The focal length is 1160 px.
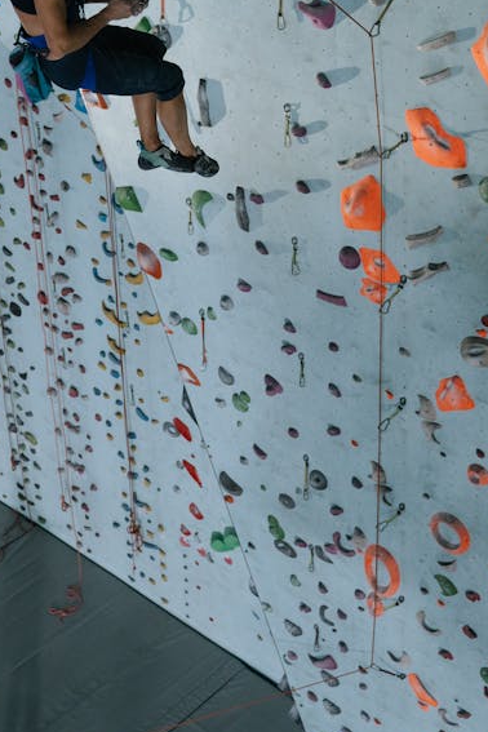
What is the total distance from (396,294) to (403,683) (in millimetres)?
1598

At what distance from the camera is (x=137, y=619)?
5.98 metres

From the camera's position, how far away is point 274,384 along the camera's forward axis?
3549mm

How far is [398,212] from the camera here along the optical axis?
9.28 feet

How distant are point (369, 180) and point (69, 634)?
3.75 meters

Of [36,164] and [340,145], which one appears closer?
[340,145]

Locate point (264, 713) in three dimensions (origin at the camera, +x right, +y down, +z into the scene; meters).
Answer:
(0.09, 1.63, 5.50)

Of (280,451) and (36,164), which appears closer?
(280,451)

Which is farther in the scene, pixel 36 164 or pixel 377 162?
pixel 36 164

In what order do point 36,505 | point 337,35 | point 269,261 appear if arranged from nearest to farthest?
point 337,35 < point 269,261 < point 36,505

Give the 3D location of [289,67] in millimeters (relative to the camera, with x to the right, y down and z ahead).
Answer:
(110, -718, 2778)

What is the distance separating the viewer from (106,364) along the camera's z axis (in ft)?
17.5

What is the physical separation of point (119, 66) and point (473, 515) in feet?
5.36

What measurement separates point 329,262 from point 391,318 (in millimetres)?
223

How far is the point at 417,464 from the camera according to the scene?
3.33 metres

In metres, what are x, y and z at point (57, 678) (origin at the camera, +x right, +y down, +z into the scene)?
(-0.91, 1.52, 5.66)

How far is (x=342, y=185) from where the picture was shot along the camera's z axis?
2.90 metres

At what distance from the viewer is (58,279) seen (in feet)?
17.3

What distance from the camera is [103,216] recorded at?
15.7 ft

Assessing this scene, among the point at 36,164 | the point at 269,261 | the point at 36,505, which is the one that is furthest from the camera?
the point at 36,505

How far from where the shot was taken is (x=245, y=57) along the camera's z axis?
2.84 meters

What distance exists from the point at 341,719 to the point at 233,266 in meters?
1.91

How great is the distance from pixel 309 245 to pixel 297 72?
1.68 ft
